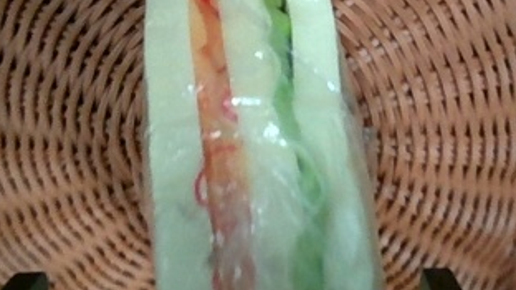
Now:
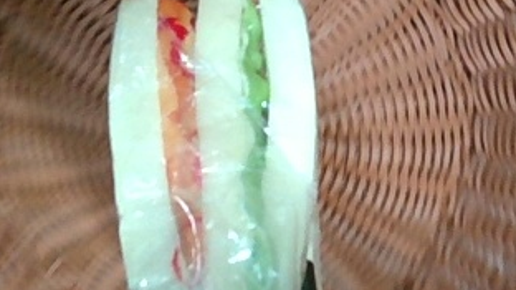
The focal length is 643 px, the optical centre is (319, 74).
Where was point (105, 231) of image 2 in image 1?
[92, 263]
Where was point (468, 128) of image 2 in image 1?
out of view
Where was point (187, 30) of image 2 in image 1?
moved
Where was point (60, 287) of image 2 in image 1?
out of view
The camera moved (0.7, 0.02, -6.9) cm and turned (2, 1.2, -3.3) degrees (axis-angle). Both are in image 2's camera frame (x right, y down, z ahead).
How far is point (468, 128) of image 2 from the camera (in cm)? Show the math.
Match in image 1: out of view, so can't triangulate
Depth ≈ 28.9 cm
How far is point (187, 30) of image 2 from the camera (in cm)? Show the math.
Match in image 1: it moved, so can't triangulate
Depth ≈ 14.9 cm
